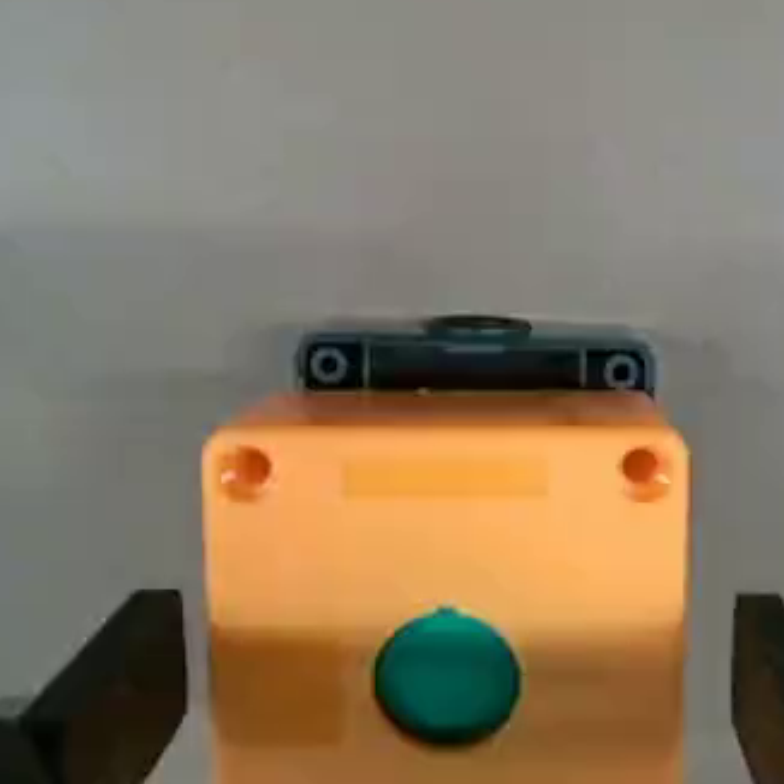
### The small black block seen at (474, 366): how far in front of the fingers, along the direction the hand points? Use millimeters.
29 mm

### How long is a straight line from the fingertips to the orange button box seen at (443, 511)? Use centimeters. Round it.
3 cm

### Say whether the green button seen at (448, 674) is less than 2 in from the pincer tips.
yes

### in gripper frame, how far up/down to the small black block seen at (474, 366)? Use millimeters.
35 mm up

